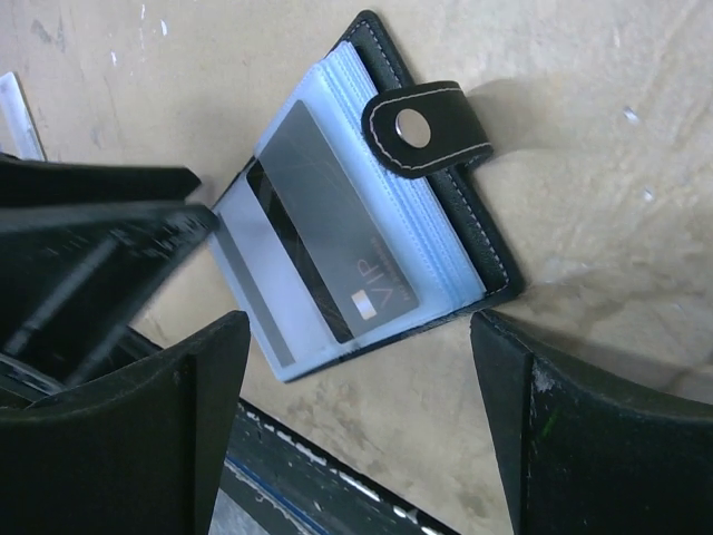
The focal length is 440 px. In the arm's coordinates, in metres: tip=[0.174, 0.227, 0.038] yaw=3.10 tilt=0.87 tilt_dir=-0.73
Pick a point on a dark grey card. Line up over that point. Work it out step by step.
Dark grey card: at (335, 223)
Going straight down, the gripper lands at: (392, 303)
Offset right in the image ≈ -0.026 m
Offset up in the image ≈ 0.026 m
Image right, in the arm's axes = (cos(yaw), sin(yaw)) = (cos(3.10), sin(3.10)) = (-0.999, 0.042)
Image up, in the arm's axes = (-sin(yaw), cos(yaw)) = (-0.042, -0.999)
Move = offset right · image right + offset up · image up = -0.026 · (-0.999, 0.042) + 0.026 · (-0.042, -0.999) = (0.025, -0.027) m
Target = tip + move = (0.174, 0.227) + (0.025, -0.027) = (0.199, 0.200) m
Length of the move = √(0.025² + (-0.027)²) = 0.037 m
Lined up to begin with (within 0.02 m)? 0.037 ≥ 0.02, so no
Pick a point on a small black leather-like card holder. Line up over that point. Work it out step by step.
Small black leather-like card holder: at (368, 246)
Going straight down, the gripper lands at: (392, 303)
Offset right in the image ≈ -0.010 m
Offset up in the image ≈ 0.021 m
Image right, in the arm's axes = (cos(yaw), sin(yaw)) = (cos(3.10), sin(3.10)) = (-0.999, 0.042)
Image up, in the arm's axes = (-sin(yaw), cos(yaw)) = (-0.042, -0.999)
Move = offset right · image right + offset up · image up = -0.010 · (-0.999, 0.042) + 0.021 · (-0.042, -0.999) = (0.009, -0.021) m
Target = tip + move = (0.174, 0.227) + (0.009, -0.021) = (0.183, 0.206) m
Length of the move = √(0.009² + (-0.021)²) = 0.023 m
Lined up to begin with (within 0.02 m)? 0.023 ≥ 0.02, so no
